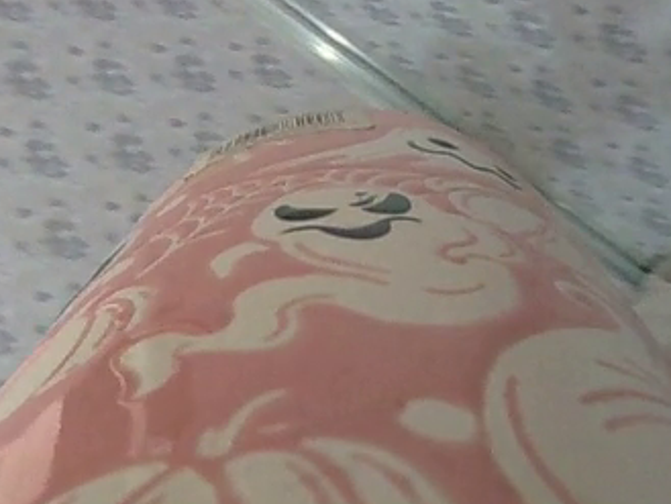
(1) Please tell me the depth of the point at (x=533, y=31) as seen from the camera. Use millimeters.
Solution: Somewhere near 754 millimeters.
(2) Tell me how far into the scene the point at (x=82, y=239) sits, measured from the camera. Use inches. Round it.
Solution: Roughly 32 inches from the viewpoint.
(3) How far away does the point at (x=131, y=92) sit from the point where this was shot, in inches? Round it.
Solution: Maybe 34 inches.
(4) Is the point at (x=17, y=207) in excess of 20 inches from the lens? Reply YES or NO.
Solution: YES
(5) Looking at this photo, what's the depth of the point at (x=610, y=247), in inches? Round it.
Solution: Maybe 38 inches.
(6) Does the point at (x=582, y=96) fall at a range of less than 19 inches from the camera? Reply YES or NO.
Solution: NO
